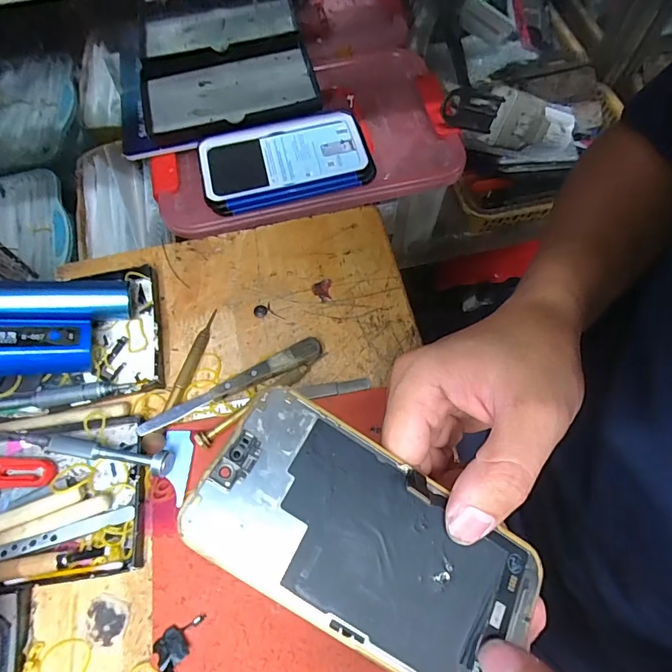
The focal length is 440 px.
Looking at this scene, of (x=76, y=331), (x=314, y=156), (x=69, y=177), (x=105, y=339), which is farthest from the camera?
(x=69, y=177)

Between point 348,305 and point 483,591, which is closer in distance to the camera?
point 483,591

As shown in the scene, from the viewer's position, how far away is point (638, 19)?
541 millimetres

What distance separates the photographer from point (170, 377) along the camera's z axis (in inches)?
13.23

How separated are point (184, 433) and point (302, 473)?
0.163 meters

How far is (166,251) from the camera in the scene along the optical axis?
37.8 cm

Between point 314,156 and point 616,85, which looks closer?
point 314,156

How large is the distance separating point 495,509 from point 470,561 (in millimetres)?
26

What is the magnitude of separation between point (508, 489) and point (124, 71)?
1.813 ft

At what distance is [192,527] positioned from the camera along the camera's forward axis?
15.6 centimetres

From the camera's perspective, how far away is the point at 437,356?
20.1 cm

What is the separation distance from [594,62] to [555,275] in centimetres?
53.4

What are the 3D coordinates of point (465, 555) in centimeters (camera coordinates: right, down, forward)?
(5.3, 9.0, 18.3)

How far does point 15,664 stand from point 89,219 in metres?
0.403

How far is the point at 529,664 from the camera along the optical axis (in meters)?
0.158

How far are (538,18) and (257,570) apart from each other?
800 mm

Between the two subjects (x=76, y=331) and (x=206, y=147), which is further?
(x=206, y=147)

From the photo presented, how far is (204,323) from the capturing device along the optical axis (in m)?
0.353

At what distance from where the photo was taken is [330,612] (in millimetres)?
162

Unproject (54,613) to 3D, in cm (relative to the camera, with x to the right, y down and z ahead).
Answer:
(-17.3, 17.1, 27.4)

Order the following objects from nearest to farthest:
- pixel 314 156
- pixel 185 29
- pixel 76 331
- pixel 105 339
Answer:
pixel 76 331 → pixel 105 339 → pixel 314 156 → pixel 185 29

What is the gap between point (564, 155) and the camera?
0.556m

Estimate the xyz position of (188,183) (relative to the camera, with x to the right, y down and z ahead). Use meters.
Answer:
(-0.151, -0.156, 0.455)
